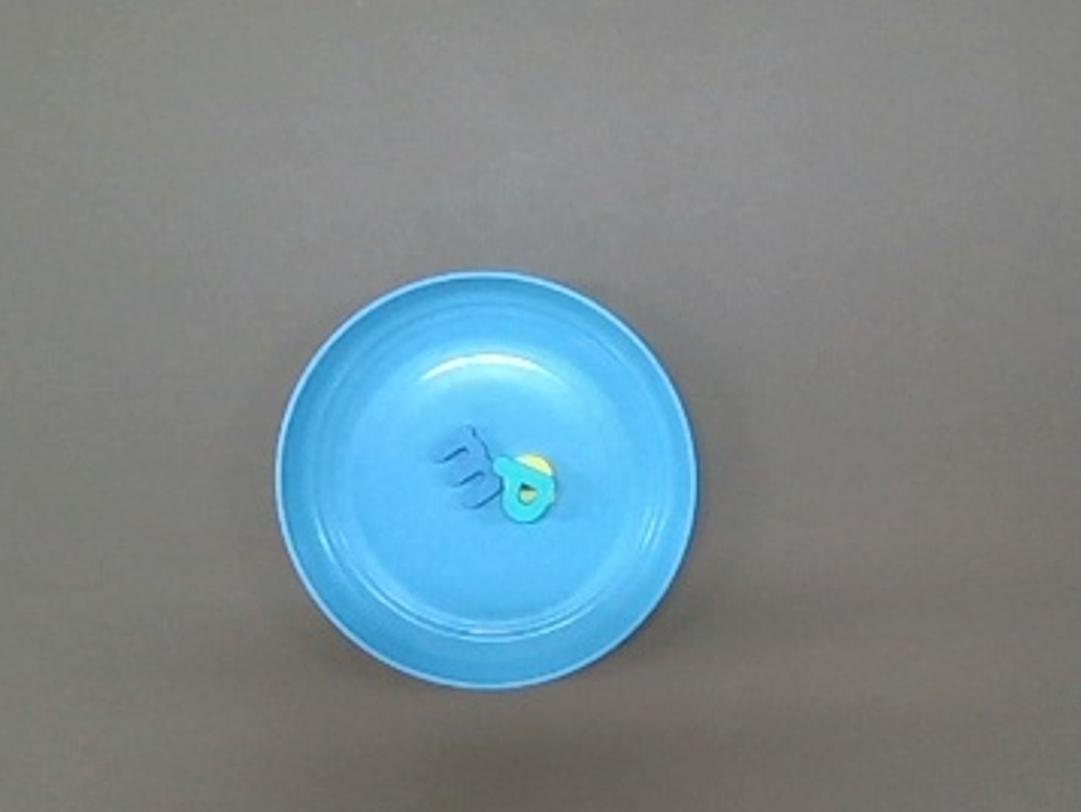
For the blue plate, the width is 196 millimetres.
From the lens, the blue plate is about 566 millimetres away.
